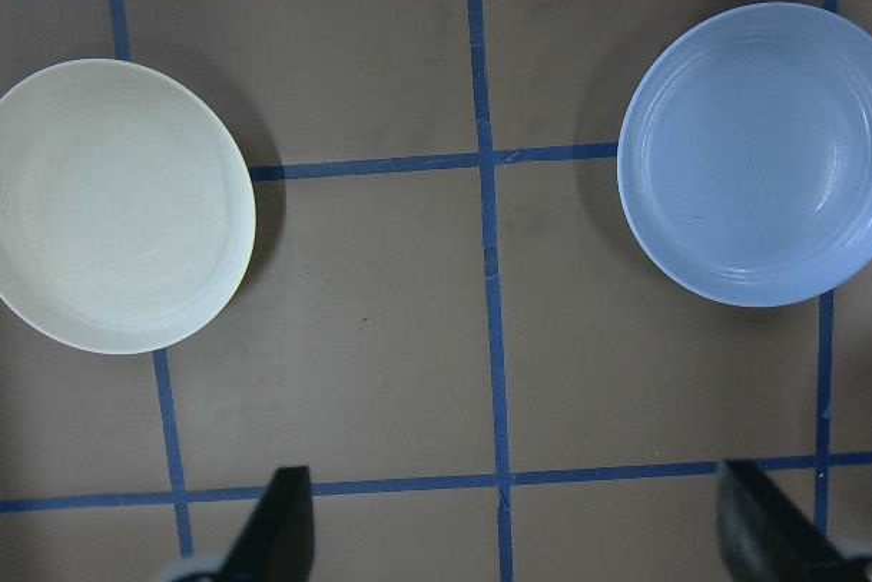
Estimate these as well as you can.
The sideways correction needed to align the end effector with the blue plate located at (766, 152) is 199 millimeters to the right.
Depth-wise, along the approach, the blue plate located at (766, 152) lies in front of the fingers by 309 millimeters.
